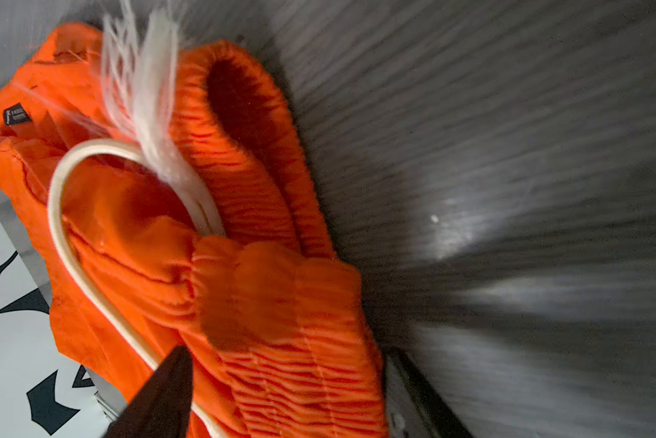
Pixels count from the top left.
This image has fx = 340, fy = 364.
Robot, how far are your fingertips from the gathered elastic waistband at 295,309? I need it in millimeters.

19 millimeters

